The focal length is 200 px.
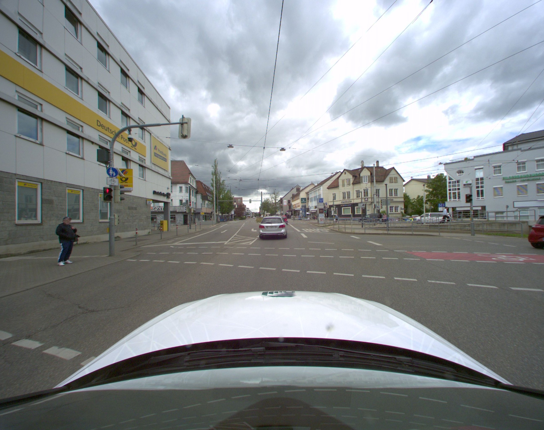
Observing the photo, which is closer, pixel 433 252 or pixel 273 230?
pixel 433 252

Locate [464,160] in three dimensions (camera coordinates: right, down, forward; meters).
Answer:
(26.60, -7.48, 28.76)

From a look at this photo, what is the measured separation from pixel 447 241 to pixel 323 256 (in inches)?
319

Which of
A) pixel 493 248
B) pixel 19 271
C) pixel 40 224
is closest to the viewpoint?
pixel 19 271

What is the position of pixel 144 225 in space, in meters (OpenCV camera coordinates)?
(-12.13, 1.10, 18.87)

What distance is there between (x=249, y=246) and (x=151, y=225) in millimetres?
14821

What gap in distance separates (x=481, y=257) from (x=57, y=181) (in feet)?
61.9

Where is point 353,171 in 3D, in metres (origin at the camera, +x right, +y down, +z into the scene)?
(19.46, -10.48, 51.10)

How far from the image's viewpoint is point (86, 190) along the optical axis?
485 inches

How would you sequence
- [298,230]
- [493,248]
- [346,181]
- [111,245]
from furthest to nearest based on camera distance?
[346,181] → [298,230] → [111,245] → [493,248]

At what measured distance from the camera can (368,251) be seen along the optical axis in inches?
328

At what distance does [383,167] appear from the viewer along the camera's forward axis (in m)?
49.1

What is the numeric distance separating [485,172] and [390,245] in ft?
116

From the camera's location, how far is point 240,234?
659 inches

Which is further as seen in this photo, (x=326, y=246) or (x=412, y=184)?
(x=412, y=184)

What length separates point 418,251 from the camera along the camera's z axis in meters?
8.19

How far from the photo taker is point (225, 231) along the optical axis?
21.5m

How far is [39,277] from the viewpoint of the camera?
5.59 metres

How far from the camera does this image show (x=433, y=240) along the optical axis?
1143cm

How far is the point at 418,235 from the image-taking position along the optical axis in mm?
13770

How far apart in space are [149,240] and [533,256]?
1917 cm

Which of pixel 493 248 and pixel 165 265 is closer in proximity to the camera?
pixel 165 265

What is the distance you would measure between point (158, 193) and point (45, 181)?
11.4m
